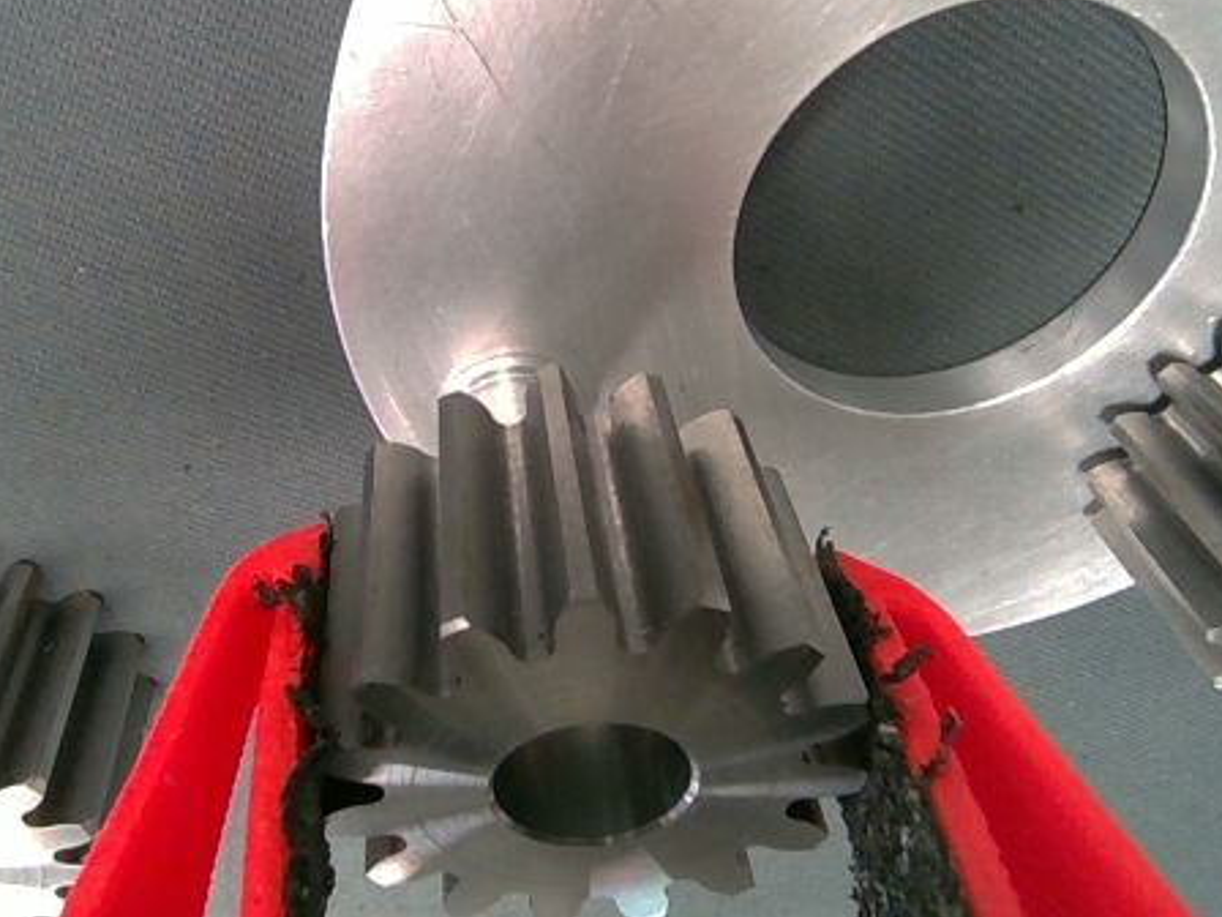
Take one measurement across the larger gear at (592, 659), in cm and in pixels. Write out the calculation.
Real span ≈ 3.9 cm
Edge pixels: (583, 420), (602, 897)
Span in pixels = sqrt((602 - 583)^2 + (897 - 420)^2) = 477 px
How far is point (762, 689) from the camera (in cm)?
7.6
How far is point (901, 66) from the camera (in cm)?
11.2
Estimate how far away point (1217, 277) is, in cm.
12.0
